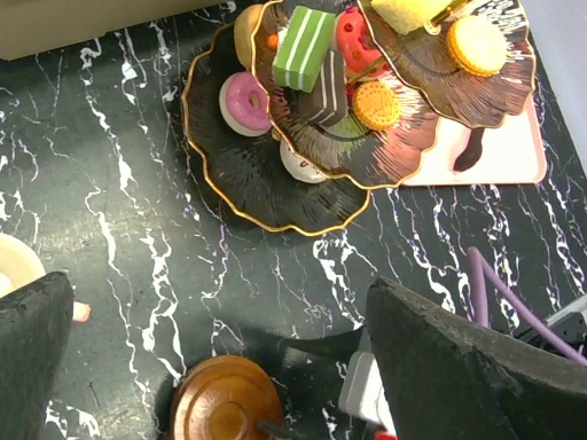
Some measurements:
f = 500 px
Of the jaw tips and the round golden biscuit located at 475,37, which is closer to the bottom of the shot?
the jaw tips

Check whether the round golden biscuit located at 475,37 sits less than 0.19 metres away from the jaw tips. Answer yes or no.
no

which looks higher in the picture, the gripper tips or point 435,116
point 435,116

